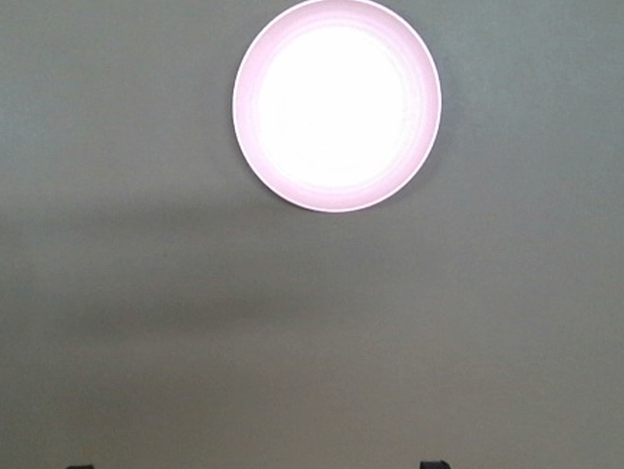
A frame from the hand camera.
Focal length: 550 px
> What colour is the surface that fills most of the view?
Grey
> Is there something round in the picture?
Yes, there is.
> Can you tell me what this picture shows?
A round, pale pink plate or shallow bowl with a bright white centre sits on a plain grey surface, with two small dark tips at the bottom edge of the view.
> I want to know how far the pink plate at pixel (338, 104) is from the spot at (108, 260). (Unit: inches) A rough figure will do.
approx 11 inches
> What's the range from the camera to the spot at (220, 80) (inches)? A rough figure will do.
Roughly 21 inches.
> Work out how far the pink plate at pixel (338, 104) is from the camera's viewpoint. (Unit: inches) A rough figure will do.
It's roughly 21 inches from the lens.
> Give me the range from the camera to the spot at (371, 218). (Unit: inches) A rough figure will do.
Around 22 inches.
